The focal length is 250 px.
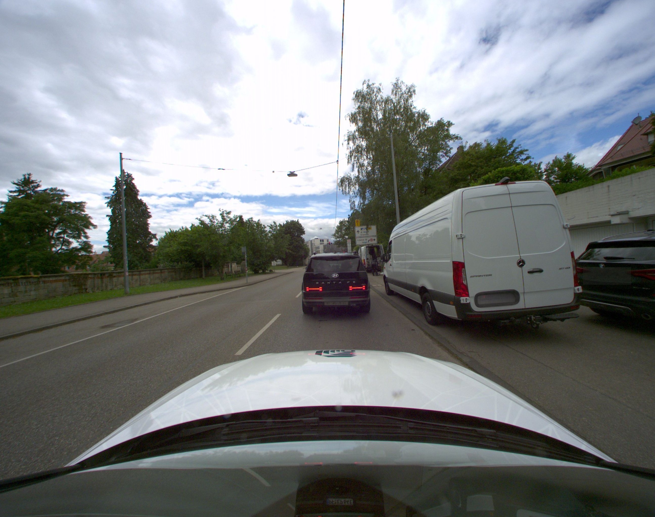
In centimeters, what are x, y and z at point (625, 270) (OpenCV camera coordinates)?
(470, 21, 393)

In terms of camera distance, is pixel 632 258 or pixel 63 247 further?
pixel 63 247

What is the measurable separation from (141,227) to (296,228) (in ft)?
97.8

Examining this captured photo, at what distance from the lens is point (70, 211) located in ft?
130

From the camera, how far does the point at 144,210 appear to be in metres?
46.9

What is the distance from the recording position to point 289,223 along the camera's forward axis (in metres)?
60.5

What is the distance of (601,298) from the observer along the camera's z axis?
12.7 feet

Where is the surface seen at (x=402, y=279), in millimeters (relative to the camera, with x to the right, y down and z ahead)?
(2049, 638, 7119)

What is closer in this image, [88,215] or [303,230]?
[88,215]

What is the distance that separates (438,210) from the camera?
185 inches

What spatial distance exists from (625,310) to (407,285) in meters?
3.81

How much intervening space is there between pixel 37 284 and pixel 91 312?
22.1 ft

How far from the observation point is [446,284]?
4355 millimetres

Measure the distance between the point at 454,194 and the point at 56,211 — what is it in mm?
56955

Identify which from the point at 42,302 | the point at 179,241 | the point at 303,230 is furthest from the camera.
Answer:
the point at 303,230

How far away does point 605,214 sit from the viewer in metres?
8.30

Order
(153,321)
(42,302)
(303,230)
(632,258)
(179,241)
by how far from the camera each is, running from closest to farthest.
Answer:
1. (632,258)
2. (153,321)
3. (42,302)
4. (179,241)
5. (303,230)

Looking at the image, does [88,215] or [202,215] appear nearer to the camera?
[202,215]

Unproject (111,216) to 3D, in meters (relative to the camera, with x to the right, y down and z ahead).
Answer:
(-39.67, -7.21, 44.02)

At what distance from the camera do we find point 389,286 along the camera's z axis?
9222 mm

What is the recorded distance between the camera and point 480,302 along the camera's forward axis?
12.9ft

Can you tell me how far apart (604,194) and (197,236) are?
28266mm

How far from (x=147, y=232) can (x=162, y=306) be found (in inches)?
1864
